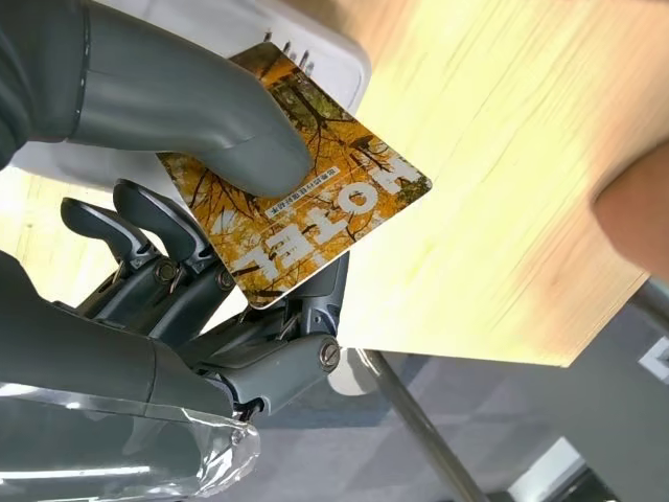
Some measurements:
The point at (x=206, y=30) sits 143 mm from the camera.
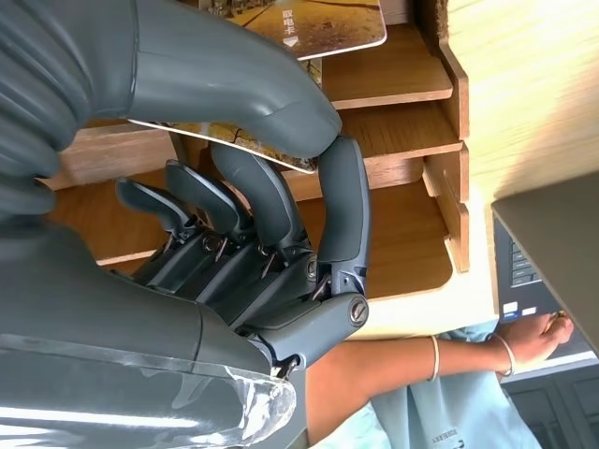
The point at (x=408, y=410) sits 526 mm from the camera.
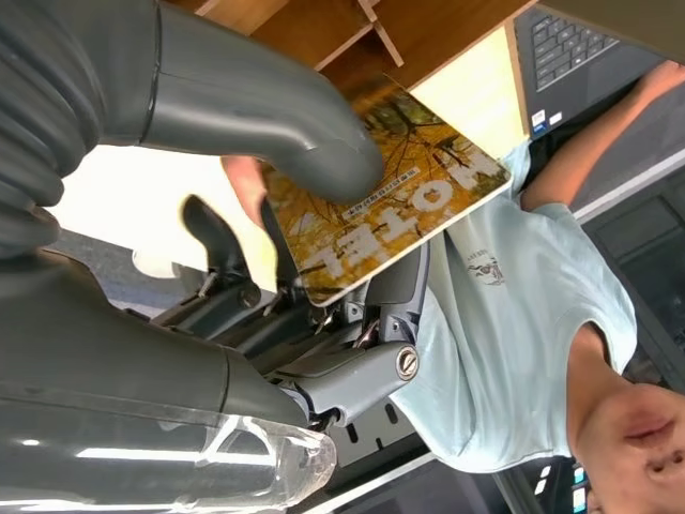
The point at (x=506, y=230) sits 636 mm from the camera.
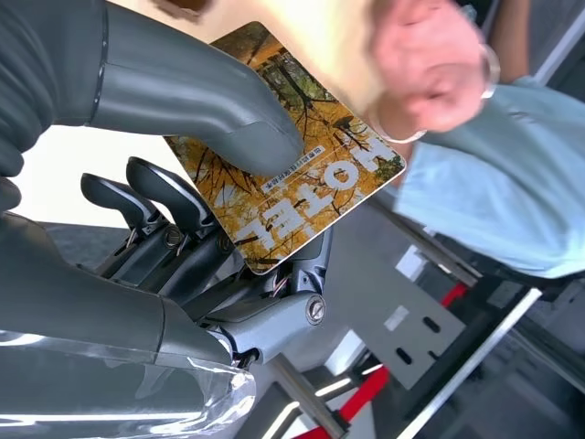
The point at (x=84, y=164) sits 332 mm from the camera.
